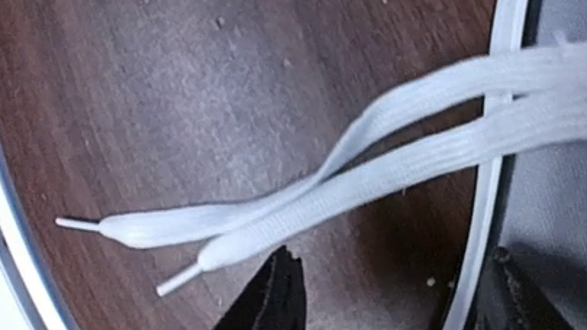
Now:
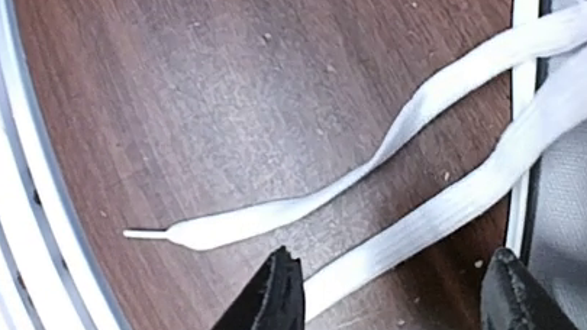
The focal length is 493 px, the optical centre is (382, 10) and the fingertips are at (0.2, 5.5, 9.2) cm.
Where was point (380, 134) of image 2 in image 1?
[335, 139]
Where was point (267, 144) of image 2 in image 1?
[215, 139]
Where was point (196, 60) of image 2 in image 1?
[143, 40]
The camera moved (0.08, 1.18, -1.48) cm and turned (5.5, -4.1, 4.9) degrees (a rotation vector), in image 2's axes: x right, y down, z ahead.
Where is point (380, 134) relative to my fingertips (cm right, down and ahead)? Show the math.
Same point in image 1: (335, 139)
Lens distortion: small
With the camera's turn undone = (335, 139) rotated by (-5.5, 4.1, -4.9) degrees = (383, 193)
Parallax in y = 193 - 134 = 59 px
Pixels from centre = 193 - 10 = 183 px
Depth = (focal length * move down - pixels from centre * move ahead) / parallax = (493 * 1.18 - 183 * (-1.48)) / 59 = (581.74 - (-270.84)) / 59 = 852.58 / 59 = 14.5 cm
Right of the camera = (x - centre x) * depth / focal length = (380 - 382) * 14.5 / 493 = -0.1 cm
Down from the camera = (y - centre y) * depth / focal length = (134 - 10) * 14.5 / 493 = 3.6 cm
From the fingertips = (right, down, depth) - fingertips = (-0.1, 3.6, 14.5) - (0.2, 5.5, 9.2) = (-0.3, -1.9, 5.3) cm
Would the fingertips close on that exact spot? no
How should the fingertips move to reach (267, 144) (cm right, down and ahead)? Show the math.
Same point in image 1: (215, 139)
Lens distortion: large, but it has little effect on this depth
With the camera's turn undone = (215, 139) rotated by (-5.5, 4.1, -4.9) degrees = (263, 200)
Parallax in y = 200 - 144 = 56 px
Pixels from centre = 200 - 10 = 190 px
Depth = (focal length * move down - pixels from centre * move ahead) / parallax = (493 * 1.18 - 190 * (-1.48)) / 56 = (581.74 - (-281.2)) / 56 = 862.94 / 56 = 15.4 cm
Right of the camera: about -3.8 cm
Down from the camera: about 4.4 cm
From the fingertips = (right, down, depth) - fingertips = (-3.8, 4.4, 15.4) - (0.2, 5.5, 9.2) = (-4.0, -1.1, 6.2) cm
Would the fingertips close on that exact spot? no
